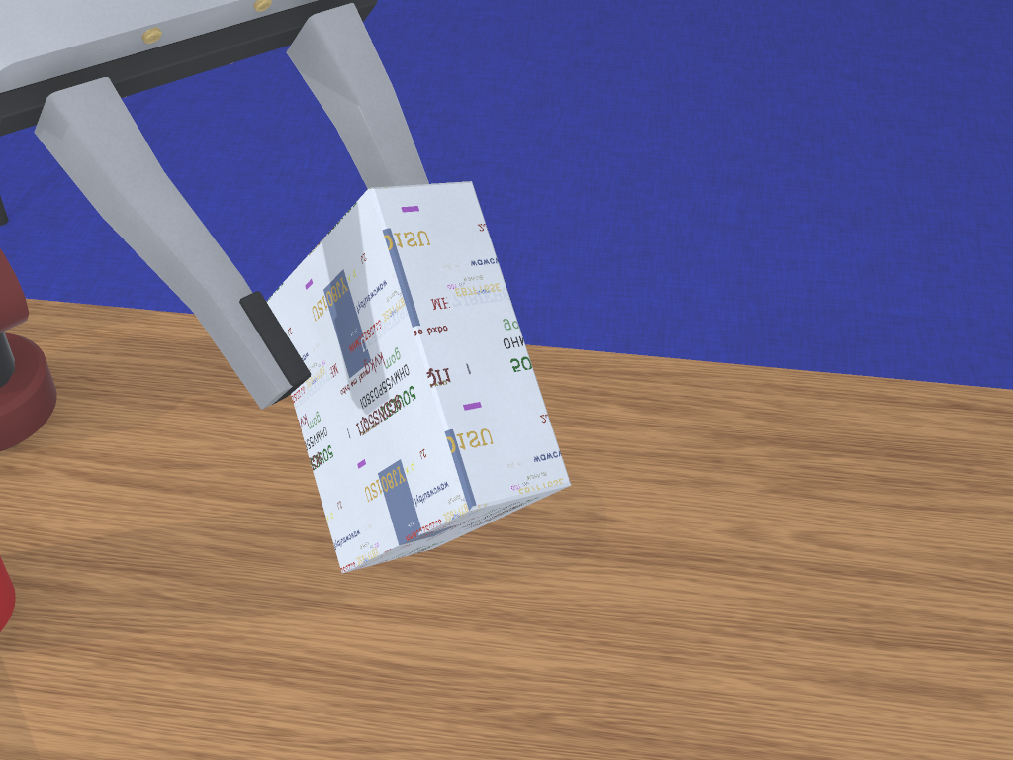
Q1. Is it point <519, 9> or the box at <414, 376> that's closer to the camera?
A1. The box at <414, 376>

Q2. Depth estimate for point <770, 291>, please. (in m)
A2. 2.06 metres

Q3. Depth check: which is nearer the camera, point <171, 248> or point <323, 117>?
A3. Point <171, 248>

Q4. closer to camera: point <19, 256> or point <577, 60>?
A4. Point <19, 256>

